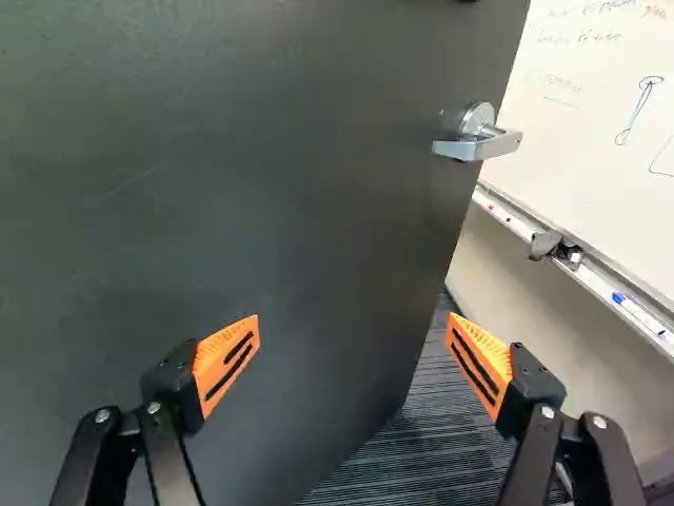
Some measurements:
### i need the depth for the whiteboard near column 580, row 117
Answer in millimetres. Roughly is fine.
678 mm

### which is deeper pixel column 160, row 187 or the striped dark carpet near column 420, row 452
The striped dark carpet near column 420, row 452

### depth from camera for pixel column 540, row 152
Answer in millimetres. Roughly is fine.
816 mm

### Depth of pixel column 236, row 154 from the viewer? Answer in millimetres. Roughly is fine.
220 mm

